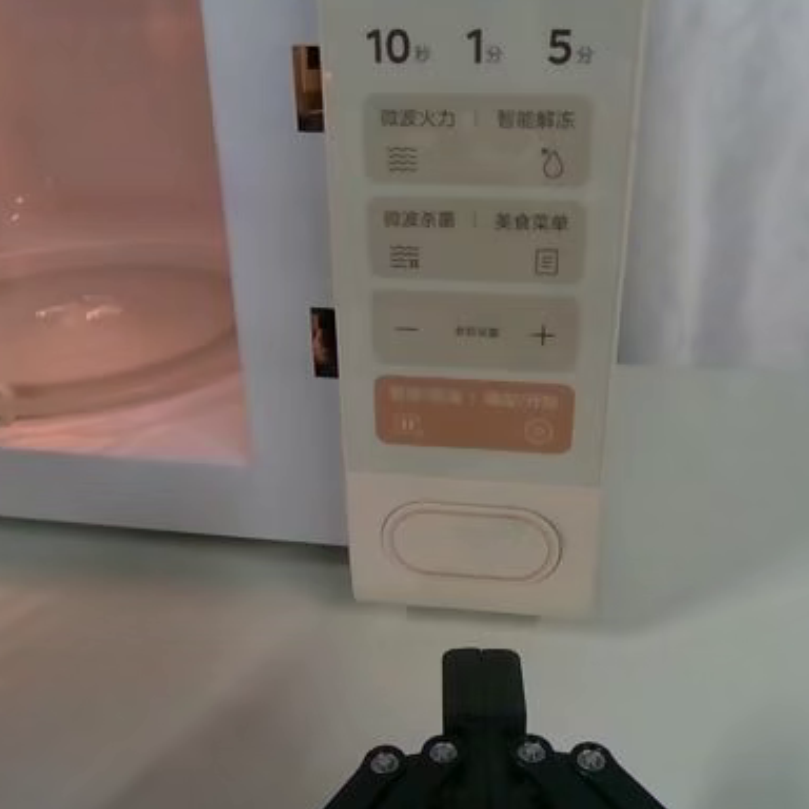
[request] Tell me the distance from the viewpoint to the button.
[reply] 26 centimeters
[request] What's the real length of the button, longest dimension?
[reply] 6 centimeters
